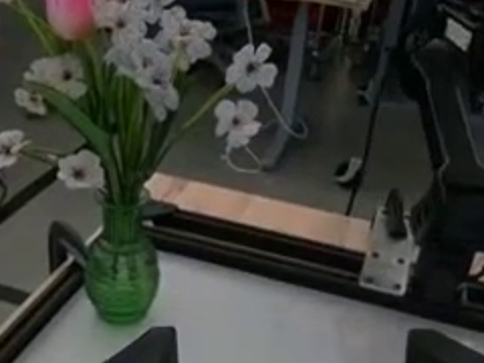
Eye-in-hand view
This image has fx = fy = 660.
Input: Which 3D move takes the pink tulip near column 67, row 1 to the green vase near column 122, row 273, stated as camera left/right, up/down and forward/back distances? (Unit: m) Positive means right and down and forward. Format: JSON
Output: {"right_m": 0.007, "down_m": 0.194, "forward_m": 0.174}
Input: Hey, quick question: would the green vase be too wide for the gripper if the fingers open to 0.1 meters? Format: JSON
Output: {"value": false}
